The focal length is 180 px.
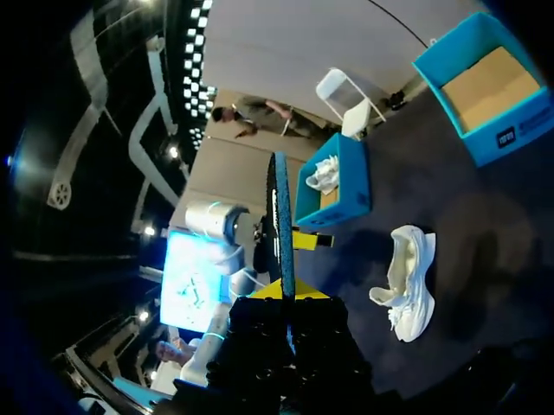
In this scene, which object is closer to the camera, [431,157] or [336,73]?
[431,157]

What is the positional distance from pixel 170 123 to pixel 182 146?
876 millimetres

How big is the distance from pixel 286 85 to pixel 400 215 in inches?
63.69

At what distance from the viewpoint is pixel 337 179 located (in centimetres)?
76.5

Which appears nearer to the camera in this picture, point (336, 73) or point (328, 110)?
point (336, 73)

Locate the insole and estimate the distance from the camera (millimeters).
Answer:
[281, 217], 95 millimeters

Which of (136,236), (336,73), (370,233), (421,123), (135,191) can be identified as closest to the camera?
(421,123)

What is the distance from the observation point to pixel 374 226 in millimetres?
570

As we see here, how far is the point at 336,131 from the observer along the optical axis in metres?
2.524

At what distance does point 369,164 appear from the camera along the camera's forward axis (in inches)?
25.53

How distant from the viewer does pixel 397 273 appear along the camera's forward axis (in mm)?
364

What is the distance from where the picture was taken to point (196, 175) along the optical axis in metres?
2.259

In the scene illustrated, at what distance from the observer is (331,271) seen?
29.51 inches

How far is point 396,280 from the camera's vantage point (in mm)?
350

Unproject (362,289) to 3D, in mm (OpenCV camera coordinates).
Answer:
(248, 262, 549)

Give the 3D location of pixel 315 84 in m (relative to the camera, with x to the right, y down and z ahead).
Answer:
(0.244, -1.201, 1.388)

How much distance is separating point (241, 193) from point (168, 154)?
391.3 cm

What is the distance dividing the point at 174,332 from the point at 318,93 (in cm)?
323.4
